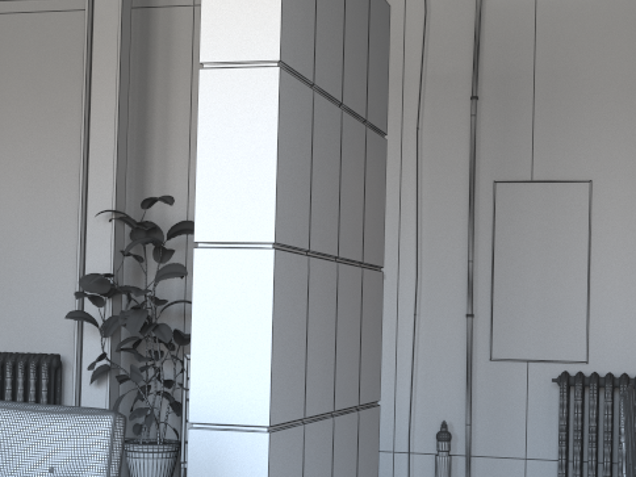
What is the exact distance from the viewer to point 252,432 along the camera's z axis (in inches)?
205

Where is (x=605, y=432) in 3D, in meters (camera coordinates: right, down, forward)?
(1.99, 1.35, 7.91)

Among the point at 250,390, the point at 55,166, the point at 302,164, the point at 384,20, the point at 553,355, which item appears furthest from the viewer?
the point at 55,166

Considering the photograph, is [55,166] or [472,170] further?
[55,166]

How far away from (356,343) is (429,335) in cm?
218

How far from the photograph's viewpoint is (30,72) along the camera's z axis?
982cm

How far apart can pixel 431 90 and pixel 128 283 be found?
2.86 metres

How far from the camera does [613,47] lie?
8433 mm

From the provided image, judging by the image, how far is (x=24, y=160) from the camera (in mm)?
9776

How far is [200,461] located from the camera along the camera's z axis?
5.26 metres

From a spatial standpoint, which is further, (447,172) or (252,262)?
(447,172)

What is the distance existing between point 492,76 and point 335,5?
2811 millimetres

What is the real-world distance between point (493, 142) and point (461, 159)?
0.87 ft

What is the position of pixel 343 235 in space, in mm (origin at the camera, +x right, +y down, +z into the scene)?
(141, -13, 6307)

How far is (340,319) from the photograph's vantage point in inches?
247

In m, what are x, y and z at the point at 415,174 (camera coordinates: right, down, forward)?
(0.74, -0.48, 8.79)

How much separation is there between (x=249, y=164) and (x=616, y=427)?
416cm

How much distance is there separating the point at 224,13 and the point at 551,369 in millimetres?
4160

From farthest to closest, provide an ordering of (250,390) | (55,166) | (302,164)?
(55,166) → (302,164) → (250,390)

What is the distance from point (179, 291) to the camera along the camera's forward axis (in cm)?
929

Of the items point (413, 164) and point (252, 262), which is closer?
point (252, 262)

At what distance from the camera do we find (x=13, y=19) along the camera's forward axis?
9.91 metres

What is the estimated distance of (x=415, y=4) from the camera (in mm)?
8897
